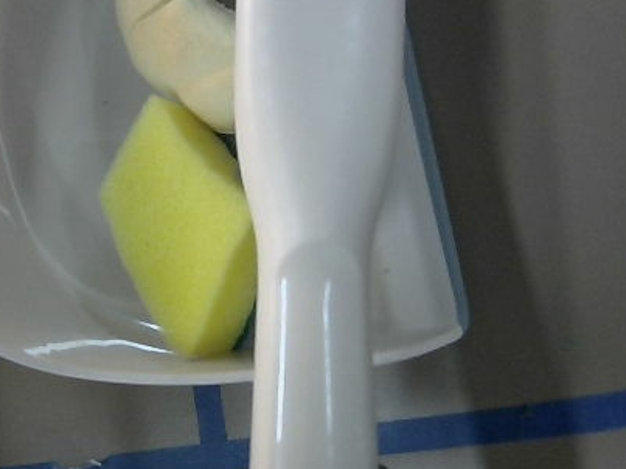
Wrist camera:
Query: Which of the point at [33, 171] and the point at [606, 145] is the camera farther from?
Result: The point at [33, 171]
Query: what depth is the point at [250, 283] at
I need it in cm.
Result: 21.2 centimetres
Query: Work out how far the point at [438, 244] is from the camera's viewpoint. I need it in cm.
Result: 22.3 centimetres
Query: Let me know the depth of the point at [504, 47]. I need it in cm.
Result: 22.7 centimetres
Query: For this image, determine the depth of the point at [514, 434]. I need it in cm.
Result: 21.3 centimetres
